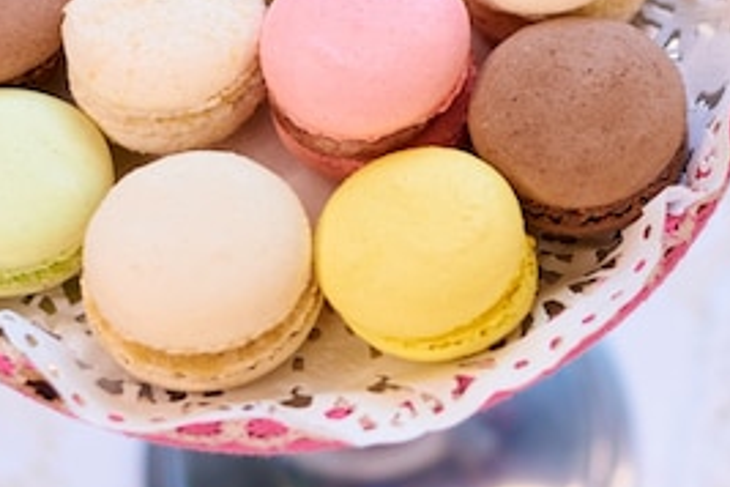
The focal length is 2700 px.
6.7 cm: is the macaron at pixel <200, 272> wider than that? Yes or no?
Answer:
no
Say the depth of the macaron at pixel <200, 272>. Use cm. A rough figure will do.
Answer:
56
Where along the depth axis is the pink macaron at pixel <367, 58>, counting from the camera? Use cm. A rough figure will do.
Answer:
57
